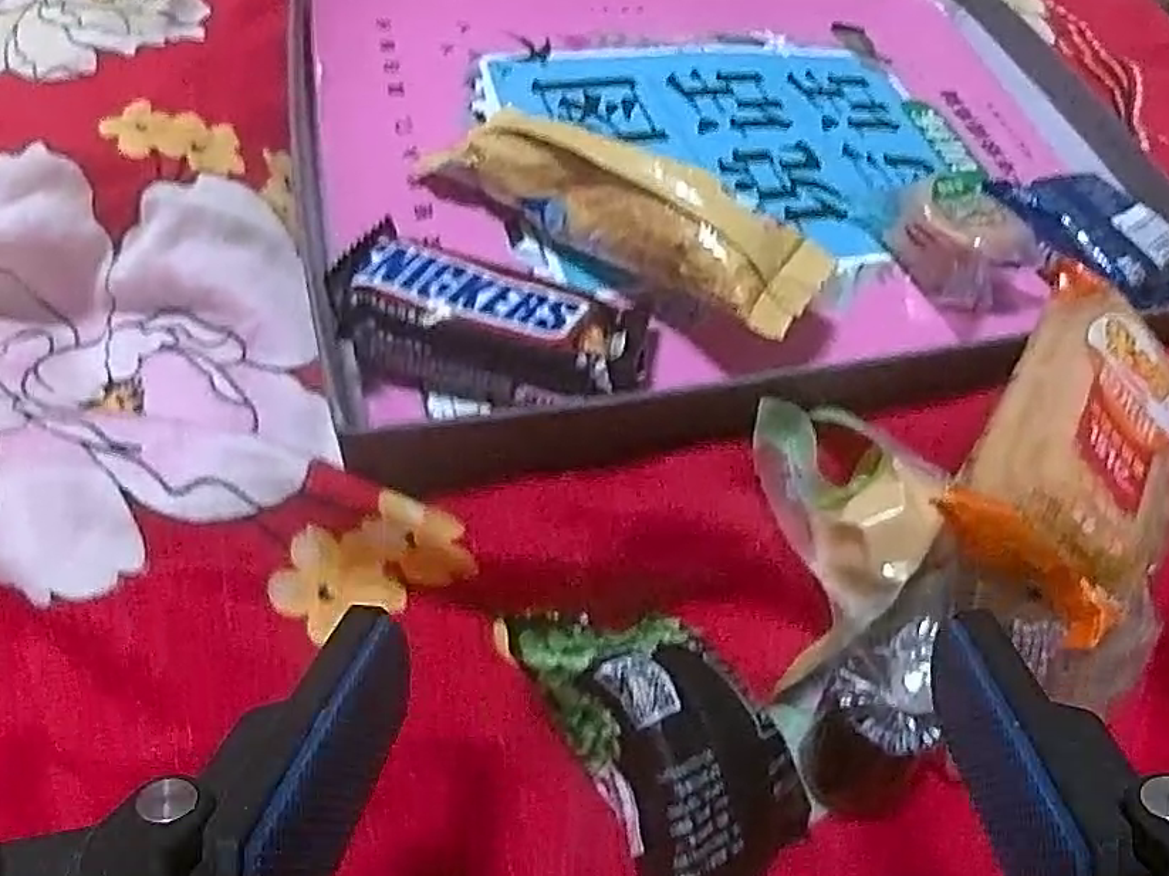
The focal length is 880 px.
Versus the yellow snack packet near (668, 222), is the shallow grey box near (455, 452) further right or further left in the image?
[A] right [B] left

B

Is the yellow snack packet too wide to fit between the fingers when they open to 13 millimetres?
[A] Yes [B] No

A

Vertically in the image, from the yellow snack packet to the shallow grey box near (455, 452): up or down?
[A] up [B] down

B

